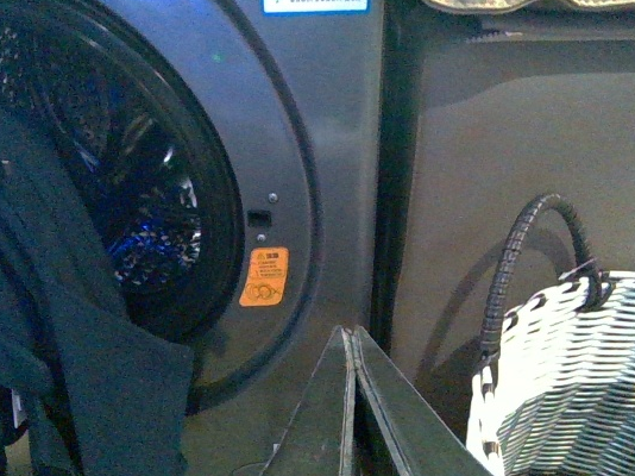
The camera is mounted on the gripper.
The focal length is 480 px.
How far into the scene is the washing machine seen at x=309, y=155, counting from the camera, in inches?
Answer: 13.4 in.
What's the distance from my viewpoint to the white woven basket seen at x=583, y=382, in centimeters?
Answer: 43.5 cm.
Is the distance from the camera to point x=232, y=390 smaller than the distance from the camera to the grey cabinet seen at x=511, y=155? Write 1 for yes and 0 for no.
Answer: 0
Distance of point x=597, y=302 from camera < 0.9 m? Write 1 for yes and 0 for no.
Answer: 1
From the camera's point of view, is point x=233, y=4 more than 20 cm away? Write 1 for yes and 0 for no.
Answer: 1
